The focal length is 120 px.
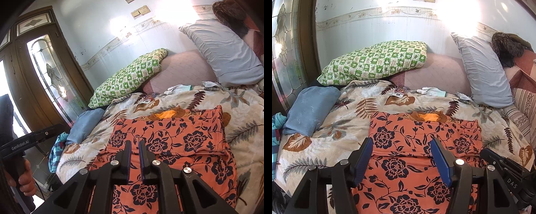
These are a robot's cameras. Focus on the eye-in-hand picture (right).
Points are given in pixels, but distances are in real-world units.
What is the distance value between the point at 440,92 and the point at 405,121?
352 mm

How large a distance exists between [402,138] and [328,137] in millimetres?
282

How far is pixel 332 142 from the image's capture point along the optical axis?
13.42 inches

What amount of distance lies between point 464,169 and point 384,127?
35.1cm

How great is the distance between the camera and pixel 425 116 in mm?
491

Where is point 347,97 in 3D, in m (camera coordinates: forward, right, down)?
(0.575, -0.307, -0.055)

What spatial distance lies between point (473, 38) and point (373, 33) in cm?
80.8

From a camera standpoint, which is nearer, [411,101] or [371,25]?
[411,101]

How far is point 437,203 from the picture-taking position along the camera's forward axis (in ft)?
0.69

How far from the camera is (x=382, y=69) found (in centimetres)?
59.8

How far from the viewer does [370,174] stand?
27.2 centimetres

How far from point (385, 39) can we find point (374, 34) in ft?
0.35

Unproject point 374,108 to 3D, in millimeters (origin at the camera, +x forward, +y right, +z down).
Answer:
(526, -138, 6)

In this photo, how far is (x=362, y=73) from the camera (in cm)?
59.0

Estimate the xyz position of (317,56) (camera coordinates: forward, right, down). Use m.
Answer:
(0.862, -0.896, -0.545)

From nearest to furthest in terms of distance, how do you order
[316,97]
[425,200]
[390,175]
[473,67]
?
[425,200]
[390,175]
[316,97]
[473,67]

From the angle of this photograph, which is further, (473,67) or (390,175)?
(473,67)

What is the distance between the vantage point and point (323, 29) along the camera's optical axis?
30.03 inches

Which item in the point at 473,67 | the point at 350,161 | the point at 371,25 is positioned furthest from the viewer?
the point at 371,25

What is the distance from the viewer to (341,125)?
419mm

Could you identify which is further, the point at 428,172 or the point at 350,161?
the point at 428,172

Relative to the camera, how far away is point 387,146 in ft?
1.17

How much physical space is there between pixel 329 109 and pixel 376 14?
0.84 m
